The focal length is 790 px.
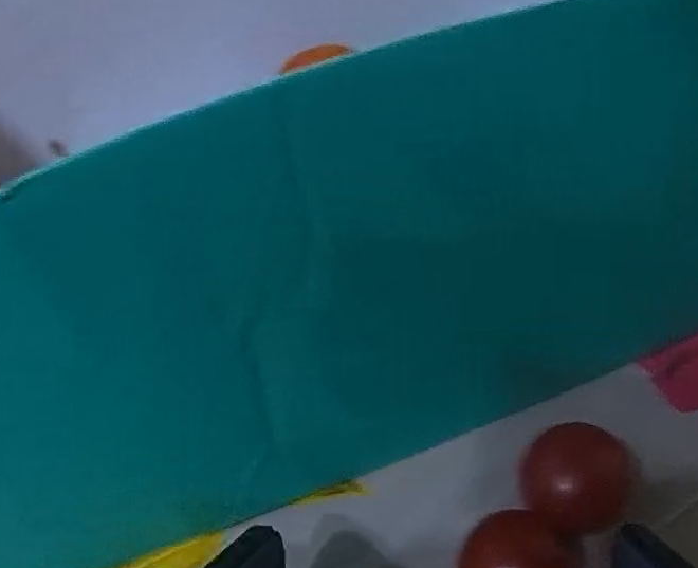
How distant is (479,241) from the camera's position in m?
0.16

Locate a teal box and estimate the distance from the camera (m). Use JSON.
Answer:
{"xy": [315, 286], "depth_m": 0.155}

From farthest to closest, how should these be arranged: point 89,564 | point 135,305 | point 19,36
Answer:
point 19,36, point 89,564, point 135,305

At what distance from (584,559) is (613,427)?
0.04 m

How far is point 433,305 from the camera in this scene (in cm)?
16.8

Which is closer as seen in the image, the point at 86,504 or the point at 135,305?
the point at 135,305

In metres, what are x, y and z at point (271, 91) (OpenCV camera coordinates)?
(-0.013, -0.031, 0.127)

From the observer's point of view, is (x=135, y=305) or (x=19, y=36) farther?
(x=19, y=36)

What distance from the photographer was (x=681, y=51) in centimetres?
14.7

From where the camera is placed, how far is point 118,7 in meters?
0.30

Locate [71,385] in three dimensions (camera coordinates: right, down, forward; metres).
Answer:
(-0.056, 0.019, 0.151)

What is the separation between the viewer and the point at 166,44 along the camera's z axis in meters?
0.32

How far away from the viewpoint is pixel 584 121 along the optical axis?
150 millimetres

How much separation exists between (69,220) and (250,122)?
3.5 cm

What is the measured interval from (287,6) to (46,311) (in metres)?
0.23

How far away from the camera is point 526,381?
19.5 cm

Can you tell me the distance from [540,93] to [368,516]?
109 millimetres

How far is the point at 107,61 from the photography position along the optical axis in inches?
12.47

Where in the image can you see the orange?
[315,58]
